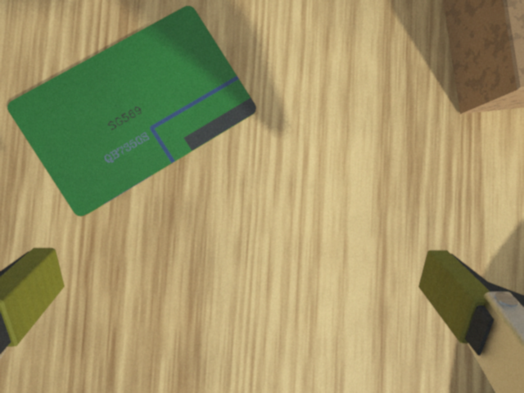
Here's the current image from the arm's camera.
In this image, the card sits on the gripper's left.
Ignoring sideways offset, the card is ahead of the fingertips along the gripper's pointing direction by 2.2 in.
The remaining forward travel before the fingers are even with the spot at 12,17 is 2.8 in.
